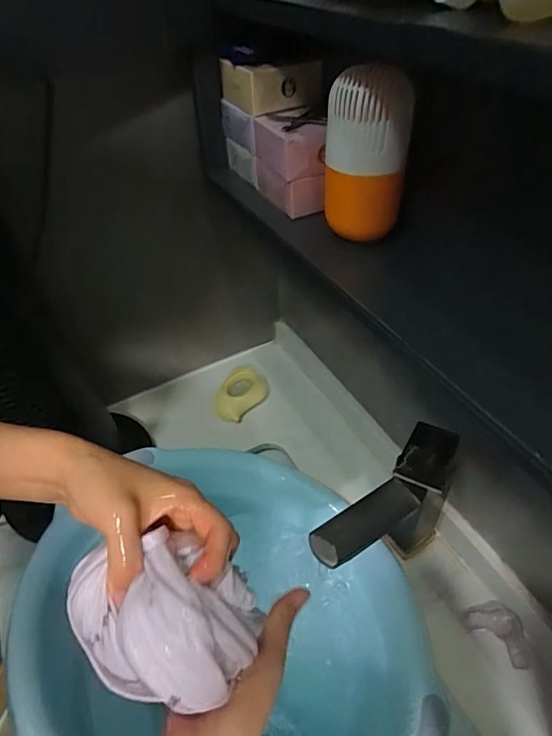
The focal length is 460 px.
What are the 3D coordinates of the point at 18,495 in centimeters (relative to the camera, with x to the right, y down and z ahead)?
(-17.3, 8.6, 31.1)

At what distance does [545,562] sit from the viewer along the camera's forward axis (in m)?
0.439

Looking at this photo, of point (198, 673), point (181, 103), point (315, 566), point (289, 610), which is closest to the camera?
point (198, 673)

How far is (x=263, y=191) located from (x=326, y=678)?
509 mm

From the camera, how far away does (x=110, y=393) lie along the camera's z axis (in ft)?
2.259

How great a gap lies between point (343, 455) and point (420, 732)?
342 millimetres

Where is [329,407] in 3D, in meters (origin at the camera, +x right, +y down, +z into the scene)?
(0.083, 0.062, 0.713)

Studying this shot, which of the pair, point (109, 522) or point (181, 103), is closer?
point (109, 522)

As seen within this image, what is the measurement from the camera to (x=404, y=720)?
39.4cm

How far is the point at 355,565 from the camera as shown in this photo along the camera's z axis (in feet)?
1.806

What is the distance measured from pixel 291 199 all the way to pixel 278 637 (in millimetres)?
359

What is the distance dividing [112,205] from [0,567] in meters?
0.461

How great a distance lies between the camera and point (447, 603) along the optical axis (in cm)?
50.1

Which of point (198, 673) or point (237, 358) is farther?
point (237, 358)

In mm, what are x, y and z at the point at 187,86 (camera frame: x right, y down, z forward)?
(-92, -292, 478)

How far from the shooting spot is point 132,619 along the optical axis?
0.245 metres

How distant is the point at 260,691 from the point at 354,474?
15.49 inches

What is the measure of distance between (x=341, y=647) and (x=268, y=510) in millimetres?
172

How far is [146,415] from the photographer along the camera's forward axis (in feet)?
2.379

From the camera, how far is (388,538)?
545mm

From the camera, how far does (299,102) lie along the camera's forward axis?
45.6 cm

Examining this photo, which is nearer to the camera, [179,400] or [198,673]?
[198,673]

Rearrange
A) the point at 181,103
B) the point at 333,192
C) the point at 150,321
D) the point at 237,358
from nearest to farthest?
the point at 333,192 → the point at 181,103 → the point at 150,321 → the point at 237,358
